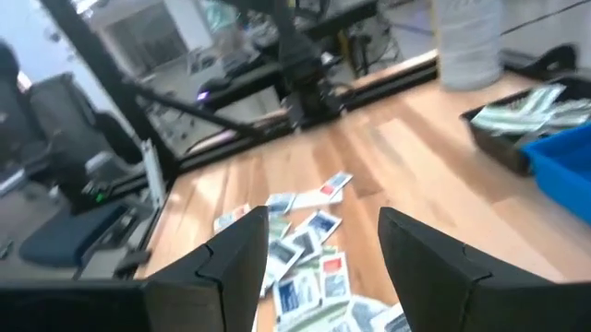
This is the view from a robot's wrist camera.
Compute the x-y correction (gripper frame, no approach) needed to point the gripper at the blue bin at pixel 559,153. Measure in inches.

Right 10.6 inches, then down 1.7 inches

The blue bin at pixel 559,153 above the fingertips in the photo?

Yes

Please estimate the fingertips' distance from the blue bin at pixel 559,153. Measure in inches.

Roughly 13.4 inches

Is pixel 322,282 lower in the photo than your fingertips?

Yes

